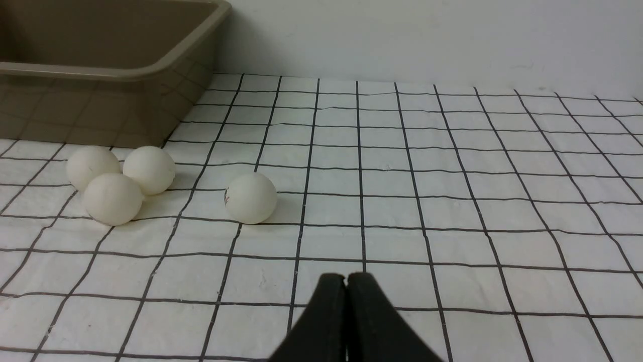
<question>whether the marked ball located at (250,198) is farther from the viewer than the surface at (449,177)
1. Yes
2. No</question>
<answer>2. No</answer>
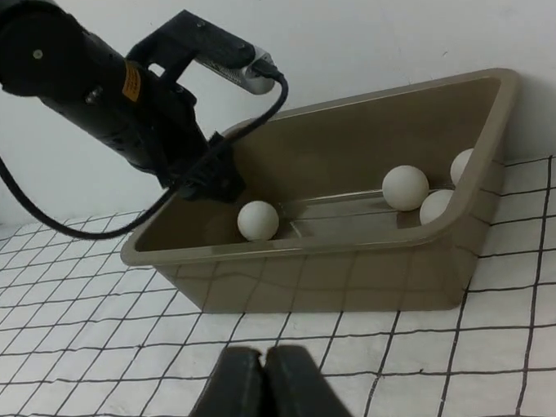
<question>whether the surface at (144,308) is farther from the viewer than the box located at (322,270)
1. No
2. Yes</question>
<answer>2. Yes</answer>
